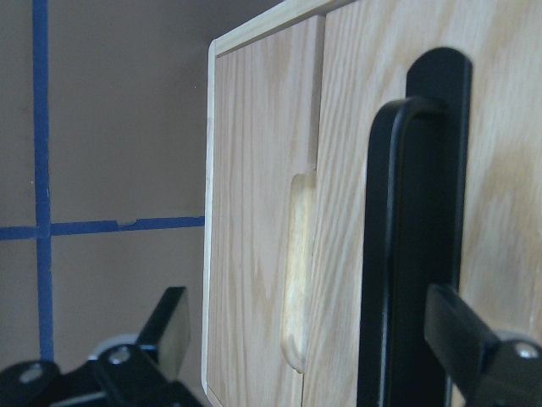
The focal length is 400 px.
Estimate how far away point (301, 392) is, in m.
0.254
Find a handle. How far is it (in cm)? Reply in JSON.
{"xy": [294, 326], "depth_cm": 25.8}
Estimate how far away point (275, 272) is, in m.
0.275
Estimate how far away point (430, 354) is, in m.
0.158
